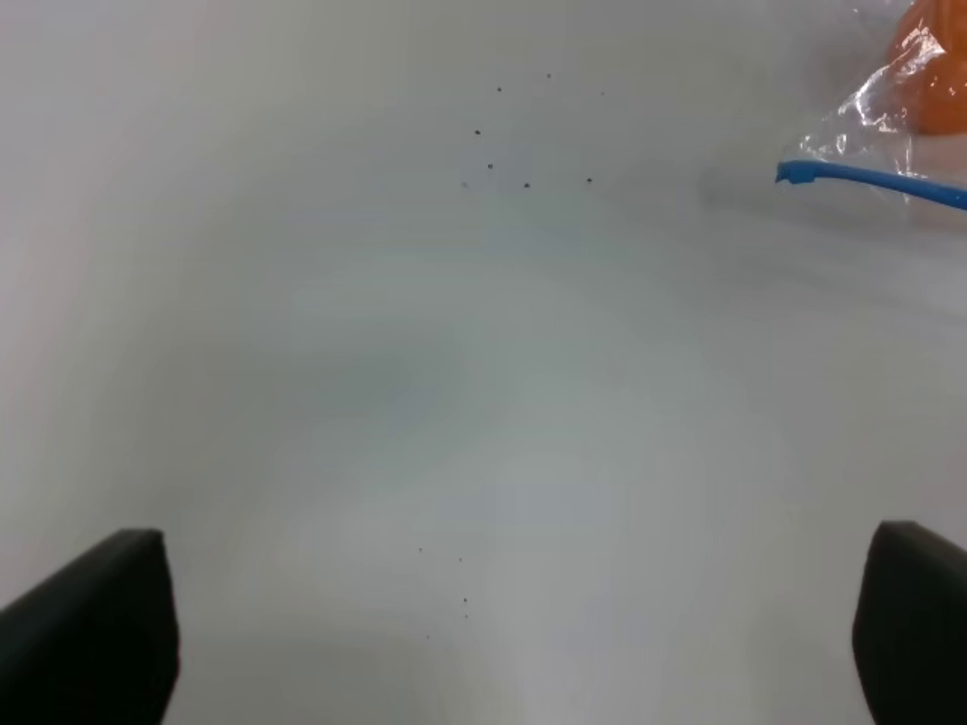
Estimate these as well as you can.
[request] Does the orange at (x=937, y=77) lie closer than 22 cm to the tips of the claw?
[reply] no
